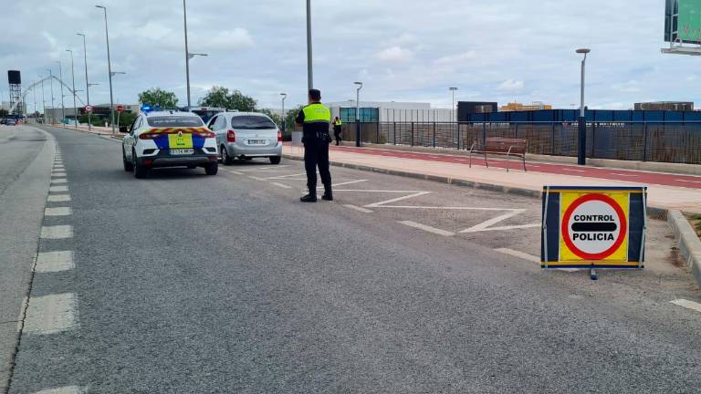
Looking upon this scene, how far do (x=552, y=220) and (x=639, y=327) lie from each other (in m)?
1.70

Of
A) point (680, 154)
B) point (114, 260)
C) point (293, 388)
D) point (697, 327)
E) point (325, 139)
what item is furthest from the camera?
point (680, 154)

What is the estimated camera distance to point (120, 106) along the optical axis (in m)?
57.2

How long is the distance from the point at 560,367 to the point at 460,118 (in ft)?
244

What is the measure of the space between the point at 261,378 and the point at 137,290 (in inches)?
85.0

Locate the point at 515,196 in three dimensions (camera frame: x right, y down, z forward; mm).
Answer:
(3026, -8, 11789)

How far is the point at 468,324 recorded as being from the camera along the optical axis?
429 cm

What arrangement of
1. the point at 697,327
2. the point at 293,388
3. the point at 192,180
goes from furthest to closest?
the point at 192,180 > the point at 697,327 > the point at 293,388

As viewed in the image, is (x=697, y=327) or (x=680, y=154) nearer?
(x=697, y=327)

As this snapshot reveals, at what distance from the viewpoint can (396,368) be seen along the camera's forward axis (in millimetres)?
3543

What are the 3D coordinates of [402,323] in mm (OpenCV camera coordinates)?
(353, 849, 4312)

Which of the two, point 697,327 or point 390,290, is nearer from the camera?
point 697,327

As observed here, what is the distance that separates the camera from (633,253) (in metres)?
5.80

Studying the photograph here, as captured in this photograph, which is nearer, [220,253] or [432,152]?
[220,253]

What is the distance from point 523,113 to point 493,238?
41.9 m

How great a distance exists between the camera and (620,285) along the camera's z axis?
213 inches

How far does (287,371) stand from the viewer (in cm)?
351

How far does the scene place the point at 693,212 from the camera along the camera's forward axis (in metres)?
8.37

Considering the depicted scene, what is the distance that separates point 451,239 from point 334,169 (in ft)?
38.1

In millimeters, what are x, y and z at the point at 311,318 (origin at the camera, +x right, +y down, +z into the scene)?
(-267, 838, 4414)

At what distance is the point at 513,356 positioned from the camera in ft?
12.2

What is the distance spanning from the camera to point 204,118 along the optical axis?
32.5 meters

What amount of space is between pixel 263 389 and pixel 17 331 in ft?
6.48
